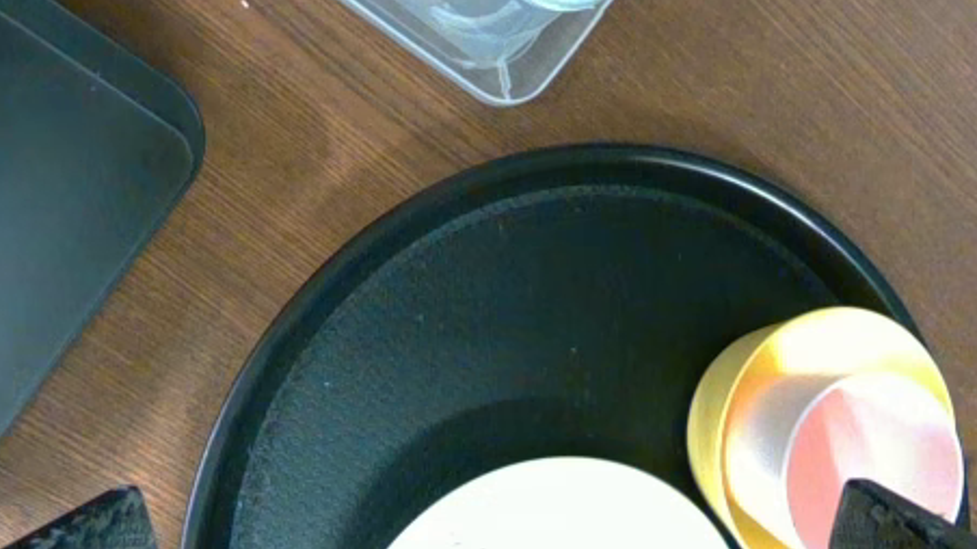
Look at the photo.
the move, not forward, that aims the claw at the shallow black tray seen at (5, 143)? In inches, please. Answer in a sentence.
Shift 7.3 in to the left and 0.1 in up.
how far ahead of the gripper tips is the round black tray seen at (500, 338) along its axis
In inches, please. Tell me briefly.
7.6 in along the approach axis.
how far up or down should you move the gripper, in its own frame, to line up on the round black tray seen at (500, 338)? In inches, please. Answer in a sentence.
The gripper's vertical error to the round black tray seen at (500, 338), expressed in its own frame, is 3.5 in down.
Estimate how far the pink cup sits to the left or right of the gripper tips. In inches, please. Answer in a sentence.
It's 4.6 in to the right.
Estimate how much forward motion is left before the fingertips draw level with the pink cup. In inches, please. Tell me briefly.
5.0 in.
